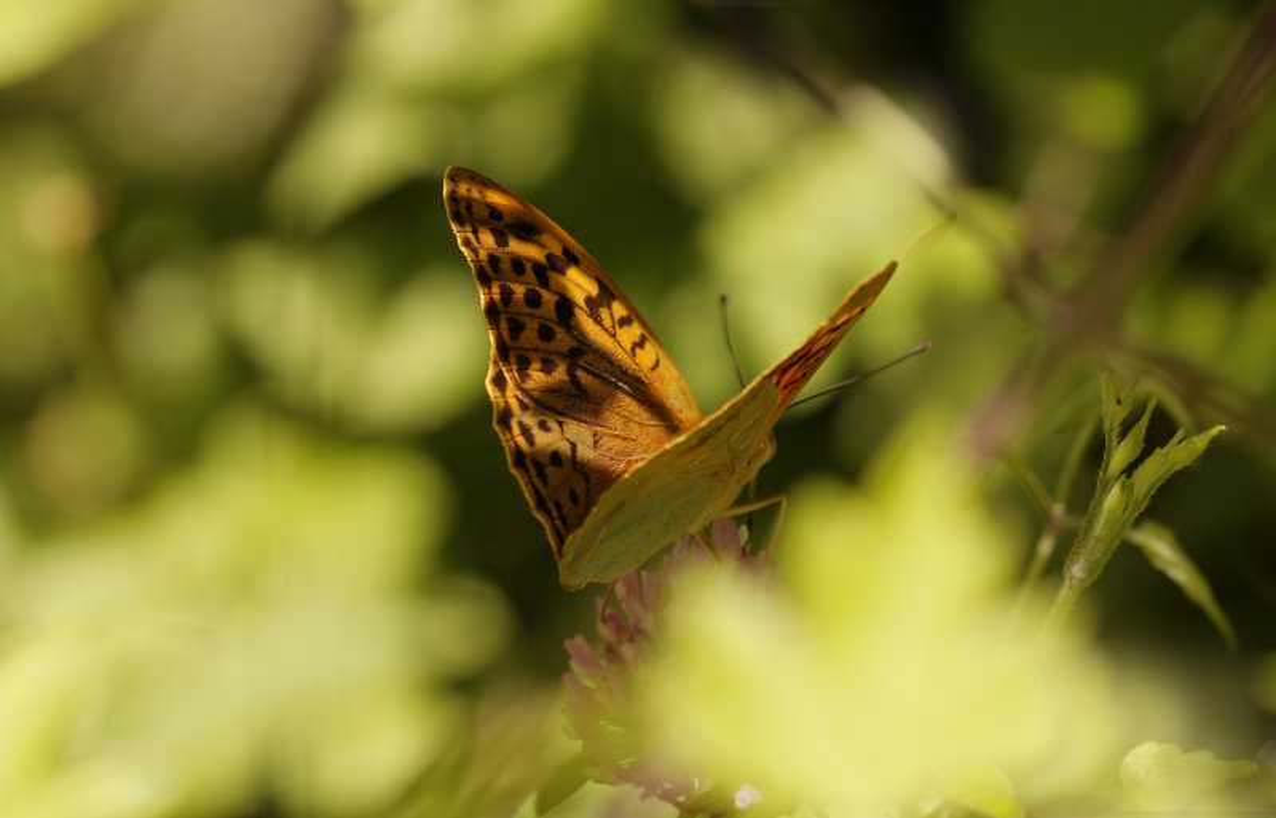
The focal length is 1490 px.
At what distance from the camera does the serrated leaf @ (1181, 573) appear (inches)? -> 5.6 inches
